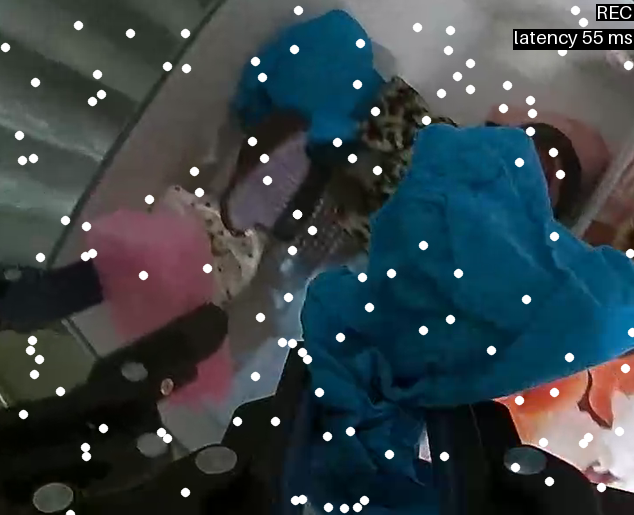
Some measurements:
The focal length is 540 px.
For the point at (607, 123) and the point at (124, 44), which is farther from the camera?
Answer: the point at (124, 44)
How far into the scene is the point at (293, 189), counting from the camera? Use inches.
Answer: 10 inches
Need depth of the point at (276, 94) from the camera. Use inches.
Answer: 11 inches
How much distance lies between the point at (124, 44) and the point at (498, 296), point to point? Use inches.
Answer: 32 inches
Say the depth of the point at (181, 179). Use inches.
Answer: 12 inches
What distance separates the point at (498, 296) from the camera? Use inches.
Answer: 3 inches
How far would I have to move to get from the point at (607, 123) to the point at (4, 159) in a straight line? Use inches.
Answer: 31 inches
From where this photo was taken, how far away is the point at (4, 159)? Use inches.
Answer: 28 inches
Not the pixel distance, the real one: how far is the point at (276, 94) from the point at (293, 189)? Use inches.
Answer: 2 inches
